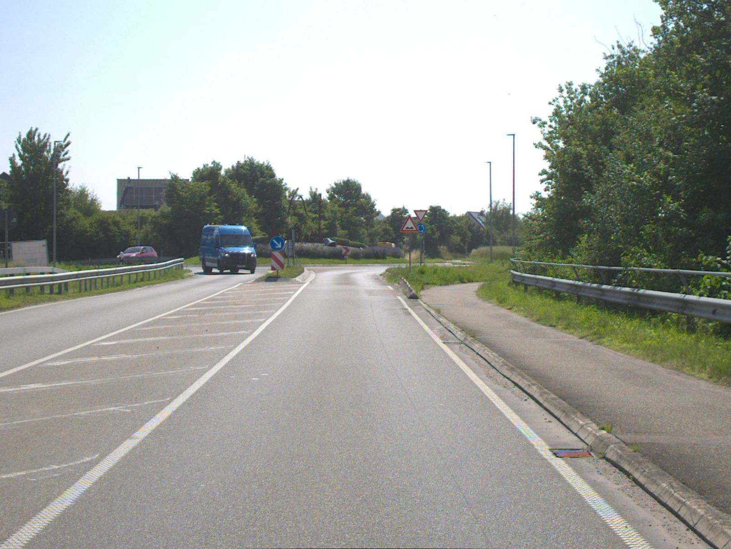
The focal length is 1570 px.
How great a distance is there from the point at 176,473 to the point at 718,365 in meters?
9.51

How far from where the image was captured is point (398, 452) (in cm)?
1193

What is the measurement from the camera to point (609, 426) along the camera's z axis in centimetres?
1276

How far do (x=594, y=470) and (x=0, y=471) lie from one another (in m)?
4.10

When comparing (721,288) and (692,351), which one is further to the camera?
(721,288)

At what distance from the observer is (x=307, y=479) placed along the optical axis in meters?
10.4

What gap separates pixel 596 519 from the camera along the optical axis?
9.02 metres

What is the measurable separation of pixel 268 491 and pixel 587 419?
167 inches

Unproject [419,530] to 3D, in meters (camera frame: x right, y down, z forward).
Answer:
(0.30, 1.39, 8.57)

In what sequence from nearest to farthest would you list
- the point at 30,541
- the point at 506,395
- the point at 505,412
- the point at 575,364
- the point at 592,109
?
the point at 30,541, the point at 505,412, the point at 506,395, the point at 575,364, the point at 592,109

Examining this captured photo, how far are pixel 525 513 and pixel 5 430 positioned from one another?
5472 mm

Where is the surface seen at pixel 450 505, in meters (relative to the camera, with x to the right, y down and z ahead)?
(0.51, 1.39, 9.49)

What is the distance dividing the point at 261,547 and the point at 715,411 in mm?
7173

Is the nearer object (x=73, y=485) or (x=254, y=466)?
(x=73, y=485)

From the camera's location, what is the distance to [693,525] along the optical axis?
8.70m

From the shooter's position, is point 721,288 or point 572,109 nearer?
point 721,288

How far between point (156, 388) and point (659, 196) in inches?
666

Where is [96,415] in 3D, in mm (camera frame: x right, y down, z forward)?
(-2447, 1274, 14254)

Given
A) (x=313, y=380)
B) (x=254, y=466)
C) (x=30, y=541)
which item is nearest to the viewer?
(x=30, y=541)

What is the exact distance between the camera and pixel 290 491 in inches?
389

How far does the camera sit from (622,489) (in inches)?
400

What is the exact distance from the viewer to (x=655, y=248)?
1220 inches

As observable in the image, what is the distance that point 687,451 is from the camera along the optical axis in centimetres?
1133
